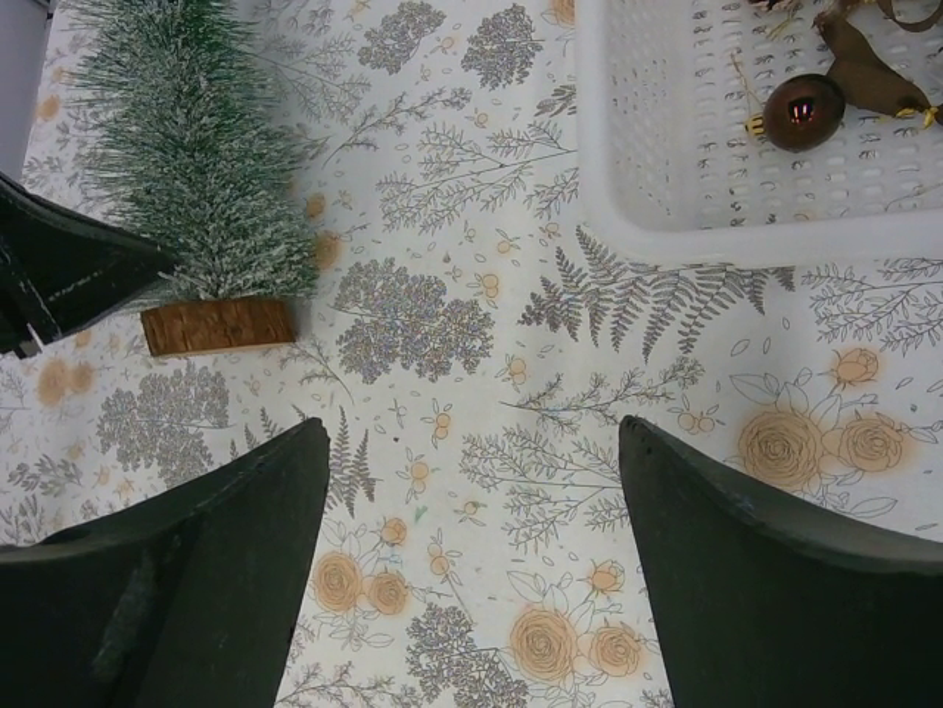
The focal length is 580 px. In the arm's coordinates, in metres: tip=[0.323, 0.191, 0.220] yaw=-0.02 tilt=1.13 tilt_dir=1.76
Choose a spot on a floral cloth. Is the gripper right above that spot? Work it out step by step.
Floral cloth: pixel (482, 338)
Going straight down, the gripper lands at: (621, 463)
Error right in the image ≈ -0.084 m
Error up in the image ≈ 0.081 m
Image right, in the arm's axes = (cos(yaw), sin(yaw)) = (cos(-0.02), sin(-0.02)) = (1.000, -0.020)
Image up, in the arm's axes = (-sin(yaw), cos(yaw)) = (0.020, 1.000)
Move = error right · image right + error up · image up = -0.084 · (1.000, -0.020) + 0.081 · (0.020, 1.000) = (-0.082, 0.083) m
New position = tip + move = (0.323, 0.191) + (-0.082, 0.083) = (0.241, 0.274) m
Distance to move = √((-0.082)² + 0.083²) = 0.117 m
Lined up (within 0.02 m)? 0.117 ≥ 0.02, so no
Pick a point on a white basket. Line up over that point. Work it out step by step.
White basket: pixel (672, 168)
Going straight down, the gripper lands at: (621, 463)
Error right in the image ≈ 0.043 m
Error up in the image ≈ 0.164 m
Image right, in the arm's axes = (cos(yaw), sin(yaw)) = (cos(-0.02), sin(-0.02)) = (1.000, -0.020)
Image up, in the arm's axes = (-sin(yaw), cos(yaw)) = (0.020, 1.000)
Move = error right · image right + error up · image up = 0.043 · (1.000, -0.020) + 0.164 · (0.020, 1.000) = (0.046, 0.163) m
New position = tip + move = (0.323, 0.191) + (0.046, 0.163) = (0.369, 0.354) m
Distance to move = √(0.046² + 0.163²) = 0.169 m
Lined up before moving (within 0.02 m)? 0.169 ≥ 0.02, so no
